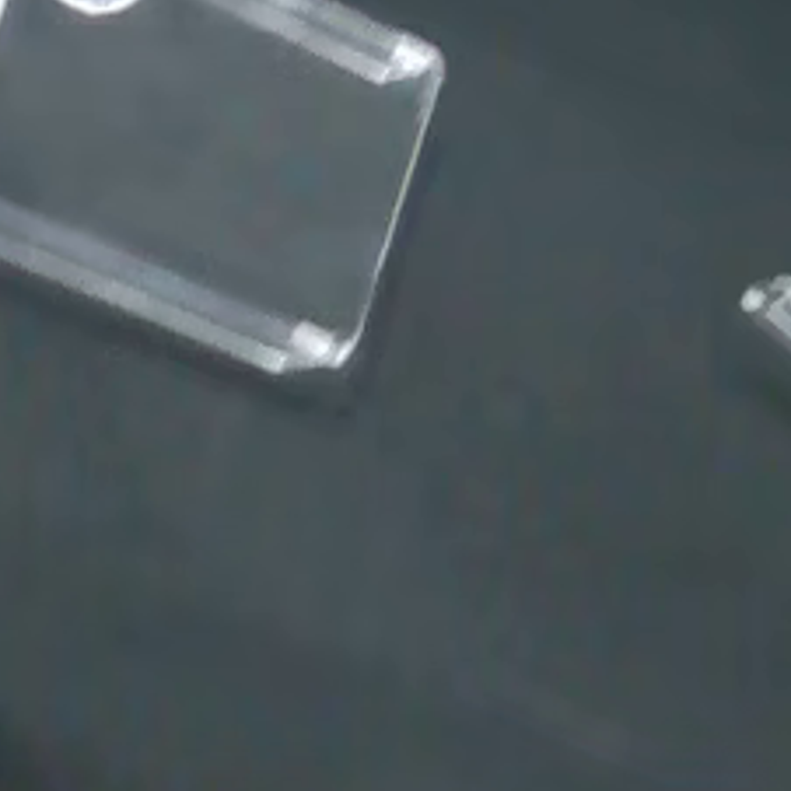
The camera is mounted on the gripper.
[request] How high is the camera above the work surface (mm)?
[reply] ~354 mm
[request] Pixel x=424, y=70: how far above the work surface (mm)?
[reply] ~0 mm
